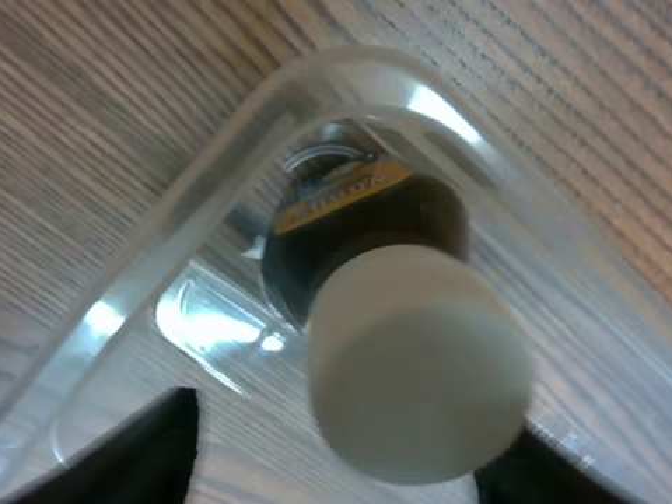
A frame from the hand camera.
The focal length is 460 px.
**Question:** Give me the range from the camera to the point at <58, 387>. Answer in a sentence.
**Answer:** The distance between the lens and the point at <58, 387> is 18.2 centimeters.

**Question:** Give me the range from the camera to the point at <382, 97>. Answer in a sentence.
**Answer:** The distance between the lens and the point at <382, 97> is 15.5 centimeters.

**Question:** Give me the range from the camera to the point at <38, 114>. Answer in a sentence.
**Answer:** The distance between the lens and the point at <38, 114> is 14.7 centimeters.

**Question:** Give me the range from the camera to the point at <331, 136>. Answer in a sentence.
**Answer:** The distance between the lens and the point at <331, 136> is 15.8 centimeters.

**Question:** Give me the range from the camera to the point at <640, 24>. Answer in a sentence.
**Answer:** The distance between the lens and the point at <640, 24> is 15.4 centimeters.

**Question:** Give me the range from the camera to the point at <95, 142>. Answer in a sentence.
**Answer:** The distance between the lens and the point at <95, 142> is 15.2 centimeters.

